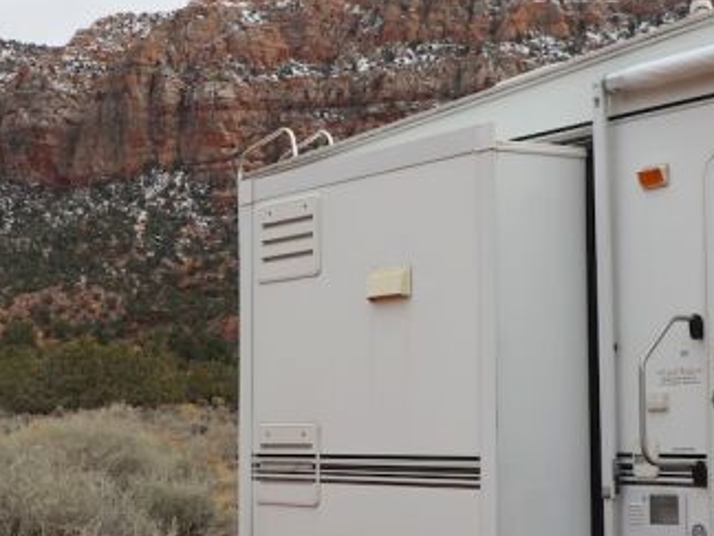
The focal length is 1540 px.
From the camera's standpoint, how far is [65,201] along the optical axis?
58267 mm

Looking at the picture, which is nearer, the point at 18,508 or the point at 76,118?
the point at 18,508

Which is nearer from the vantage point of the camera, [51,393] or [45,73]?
[51,393]

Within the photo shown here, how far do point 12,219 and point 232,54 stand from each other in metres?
13.1

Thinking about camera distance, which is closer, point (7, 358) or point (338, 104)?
point (7, 358)

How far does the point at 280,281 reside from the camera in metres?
7.93

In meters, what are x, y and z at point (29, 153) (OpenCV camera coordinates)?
(-13.74, -4.81, 64.40)

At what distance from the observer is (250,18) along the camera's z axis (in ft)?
220

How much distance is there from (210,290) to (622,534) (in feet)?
141

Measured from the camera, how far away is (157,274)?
4995 cm

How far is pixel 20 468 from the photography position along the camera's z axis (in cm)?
1375

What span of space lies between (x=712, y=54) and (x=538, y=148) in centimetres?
92

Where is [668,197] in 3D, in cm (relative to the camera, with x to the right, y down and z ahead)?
(128, -29, 635)

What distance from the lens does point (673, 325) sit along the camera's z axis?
6.25 meters

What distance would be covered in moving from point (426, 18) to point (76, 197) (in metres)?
15.7

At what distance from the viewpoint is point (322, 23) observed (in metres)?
66.1

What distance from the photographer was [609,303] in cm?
656

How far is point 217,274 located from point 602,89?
4322 centimetres

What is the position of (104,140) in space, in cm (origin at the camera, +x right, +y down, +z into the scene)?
(-1030, -522, 6273)

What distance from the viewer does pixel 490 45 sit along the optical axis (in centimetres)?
5844

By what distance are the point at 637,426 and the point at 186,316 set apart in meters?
41.5

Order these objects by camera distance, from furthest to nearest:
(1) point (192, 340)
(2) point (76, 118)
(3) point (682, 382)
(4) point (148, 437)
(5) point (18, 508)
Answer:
(2) point (76, 118), (1) point (192, 340), (4) point (148, 437), (5) point (18, 508), (3) point (682, 382)

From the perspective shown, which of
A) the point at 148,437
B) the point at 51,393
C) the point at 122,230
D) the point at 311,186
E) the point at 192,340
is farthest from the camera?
the point at 122,230
